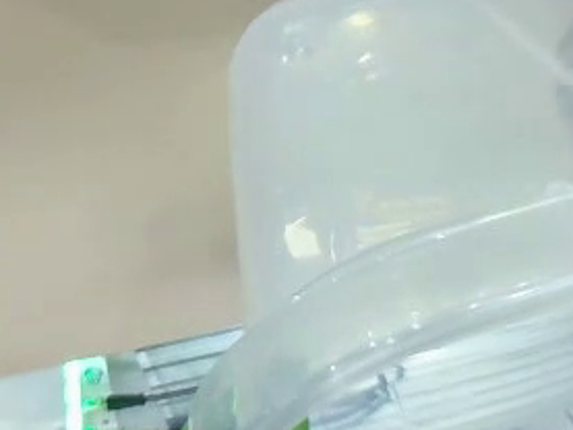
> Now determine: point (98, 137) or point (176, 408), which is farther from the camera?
point (176, 408)
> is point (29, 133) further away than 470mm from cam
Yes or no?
no
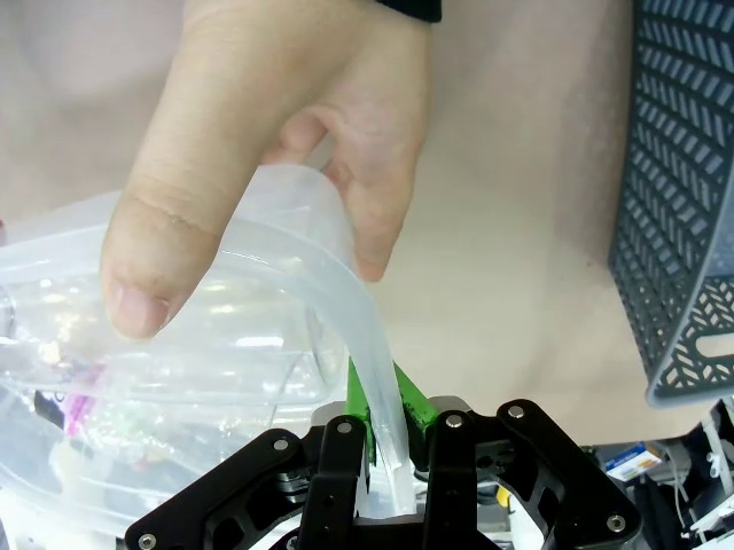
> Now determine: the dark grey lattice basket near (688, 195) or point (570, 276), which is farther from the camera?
point (570, 276)
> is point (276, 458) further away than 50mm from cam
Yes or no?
yes
